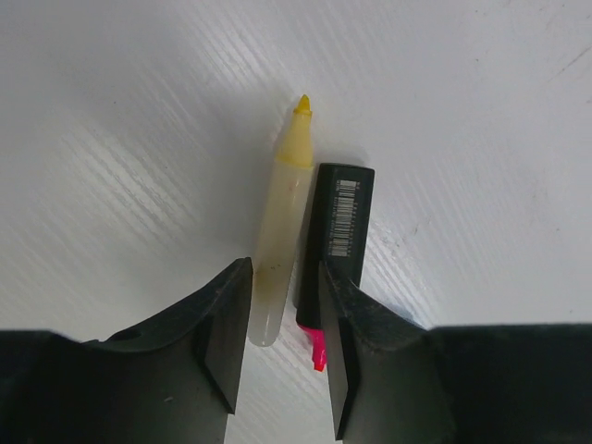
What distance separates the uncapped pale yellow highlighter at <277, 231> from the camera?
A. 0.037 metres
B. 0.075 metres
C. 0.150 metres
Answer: C.
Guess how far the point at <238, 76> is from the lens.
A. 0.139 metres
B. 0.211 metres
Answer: A.
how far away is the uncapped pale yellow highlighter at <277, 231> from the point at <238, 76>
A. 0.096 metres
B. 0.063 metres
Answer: B.
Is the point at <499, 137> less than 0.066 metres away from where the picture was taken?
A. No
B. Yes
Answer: A.
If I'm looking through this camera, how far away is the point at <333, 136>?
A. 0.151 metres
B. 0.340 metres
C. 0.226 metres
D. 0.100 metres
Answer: A.
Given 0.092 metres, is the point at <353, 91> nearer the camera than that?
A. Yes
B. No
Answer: B.
